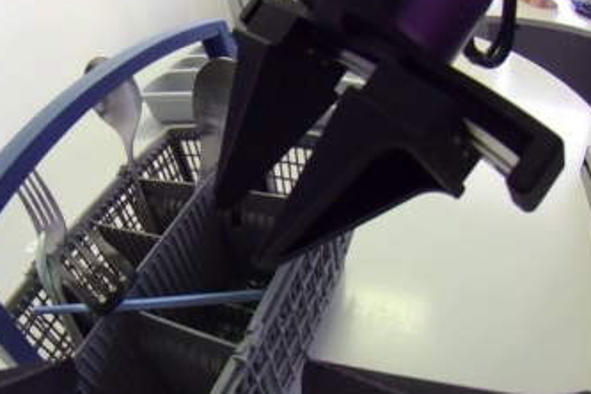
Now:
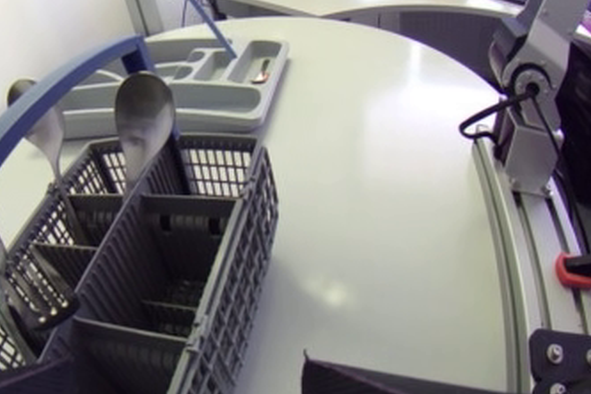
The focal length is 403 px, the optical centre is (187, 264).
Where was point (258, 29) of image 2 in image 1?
hidden
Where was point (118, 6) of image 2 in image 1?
out of view
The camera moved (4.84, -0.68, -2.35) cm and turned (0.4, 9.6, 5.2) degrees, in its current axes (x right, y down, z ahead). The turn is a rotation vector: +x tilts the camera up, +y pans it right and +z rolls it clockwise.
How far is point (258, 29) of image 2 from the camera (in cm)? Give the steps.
Match in image 1: hidden, so can't triangulate
Depth ≈ 76.6 cm
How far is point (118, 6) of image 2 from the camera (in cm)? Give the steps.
Match in image 1: out of view, so can't triangulate
Depth ≈ 110.8 cm
